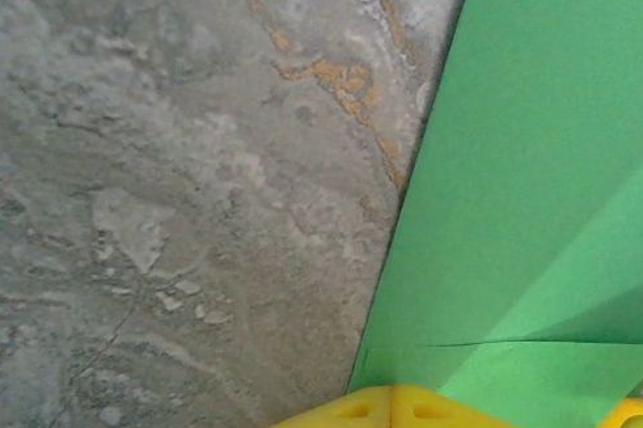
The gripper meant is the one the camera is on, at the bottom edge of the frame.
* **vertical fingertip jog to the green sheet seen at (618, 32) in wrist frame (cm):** 6.2 up
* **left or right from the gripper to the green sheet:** right
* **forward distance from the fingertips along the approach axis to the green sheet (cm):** 3.5
